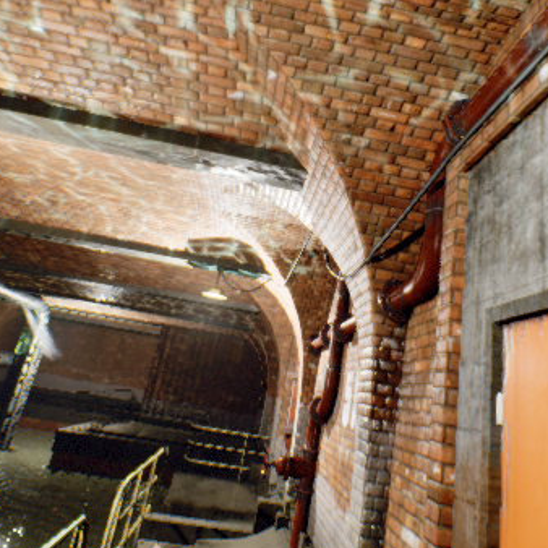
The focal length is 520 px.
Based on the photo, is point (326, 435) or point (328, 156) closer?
point (328, 156)

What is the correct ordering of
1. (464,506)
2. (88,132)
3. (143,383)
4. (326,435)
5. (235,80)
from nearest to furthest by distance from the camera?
1. (464,506)
2. (235,80)
3. (88,132)
4. (326,435)
5. (143,383)

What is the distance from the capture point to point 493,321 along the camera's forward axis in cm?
264

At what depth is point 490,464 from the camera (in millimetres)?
2523

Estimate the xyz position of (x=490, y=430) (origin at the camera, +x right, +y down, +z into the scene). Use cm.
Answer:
(104, 72, 255)

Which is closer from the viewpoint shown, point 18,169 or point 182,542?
point 18,169

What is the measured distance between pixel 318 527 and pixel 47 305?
19.5 meters

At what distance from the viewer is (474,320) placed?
9.65ft

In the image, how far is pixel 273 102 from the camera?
4.21 metres

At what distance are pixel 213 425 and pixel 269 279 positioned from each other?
15098 mm

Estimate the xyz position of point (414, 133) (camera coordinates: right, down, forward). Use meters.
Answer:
(1.13, -1.13, 3.93)

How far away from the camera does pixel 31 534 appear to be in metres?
20.5

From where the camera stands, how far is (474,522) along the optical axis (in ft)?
8.76

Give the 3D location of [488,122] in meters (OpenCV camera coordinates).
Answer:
(1.28, -0.91, 2.87)

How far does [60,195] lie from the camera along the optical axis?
8530 millimetres

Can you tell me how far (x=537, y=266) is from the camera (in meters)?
2.31

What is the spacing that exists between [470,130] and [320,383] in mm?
6451

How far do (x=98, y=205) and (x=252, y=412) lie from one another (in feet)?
54.9

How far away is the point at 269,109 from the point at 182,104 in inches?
30.8

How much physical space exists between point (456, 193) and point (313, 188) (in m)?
1.91

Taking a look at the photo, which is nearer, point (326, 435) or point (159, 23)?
point (159, 23)

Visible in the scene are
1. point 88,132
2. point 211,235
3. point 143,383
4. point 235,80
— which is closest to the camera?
point 235,80

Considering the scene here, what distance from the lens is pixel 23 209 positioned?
922cm
